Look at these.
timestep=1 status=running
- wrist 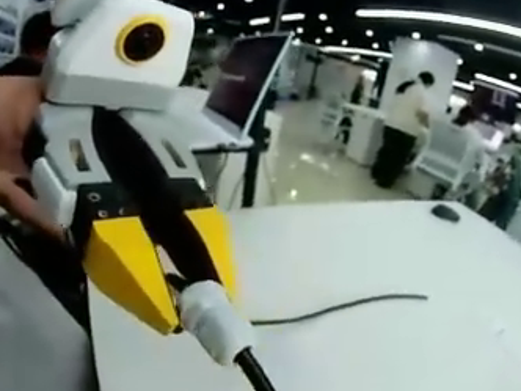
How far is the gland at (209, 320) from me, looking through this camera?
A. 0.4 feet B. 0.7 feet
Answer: A
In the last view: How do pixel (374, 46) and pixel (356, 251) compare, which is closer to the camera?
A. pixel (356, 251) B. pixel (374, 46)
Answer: A
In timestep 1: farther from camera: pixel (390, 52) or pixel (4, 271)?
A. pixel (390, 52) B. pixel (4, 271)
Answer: A
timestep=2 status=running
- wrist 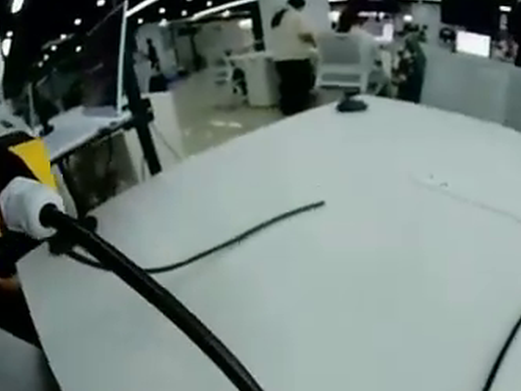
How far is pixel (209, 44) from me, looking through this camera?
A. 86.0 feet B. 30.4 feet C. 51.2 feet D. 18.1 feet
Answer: D
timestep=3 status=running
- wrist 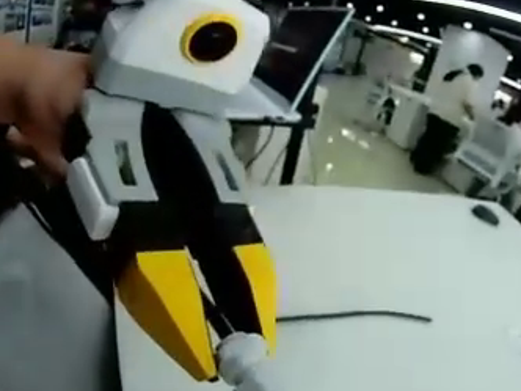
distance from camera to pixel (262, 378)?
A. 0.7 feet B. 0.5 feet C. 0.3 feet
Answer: C
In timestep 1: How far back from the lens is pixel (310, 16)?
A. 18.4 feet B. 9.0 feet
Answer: A
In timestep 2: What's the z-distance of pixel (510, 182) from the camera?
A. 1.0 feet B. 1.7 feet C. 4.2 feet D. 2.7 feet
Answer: B
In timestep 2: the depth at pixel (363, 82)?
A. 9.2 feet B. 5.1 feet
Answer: A
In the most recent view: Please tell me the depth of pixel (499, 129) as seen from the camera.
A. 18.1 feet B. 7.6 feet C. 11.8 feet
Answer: B
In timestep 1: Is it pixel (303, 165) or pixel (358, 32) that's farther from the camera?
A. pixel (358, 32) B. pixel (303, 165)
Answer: A
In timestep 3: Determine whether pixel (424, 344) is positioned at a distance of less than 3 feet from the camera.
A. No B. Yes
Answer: B
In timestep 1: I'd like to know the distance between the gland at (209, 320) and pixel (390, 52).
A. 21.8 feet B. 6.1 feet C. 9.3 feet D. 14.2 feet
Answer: A
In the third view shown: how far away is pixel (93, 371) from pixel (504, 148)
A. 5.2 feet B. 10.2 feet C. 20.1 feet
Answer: B
